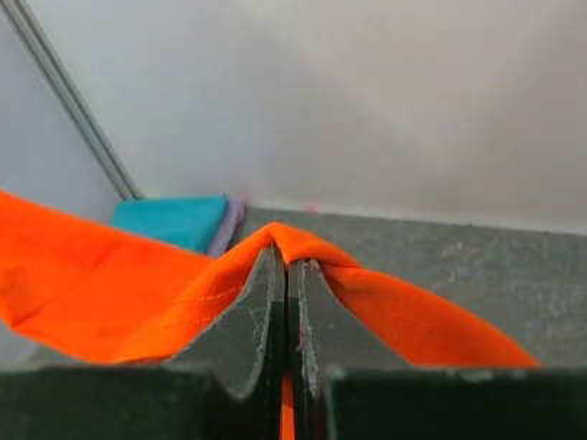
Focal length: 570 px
The surface at (576, 93) to the surface at (306, 22), how far? 34.7 cm
Give me the depth of the surface at (433, 55). 69.7 cm
Please tell me the depth of the surface at (553, 289) as seen from the camera. 74.6 cm
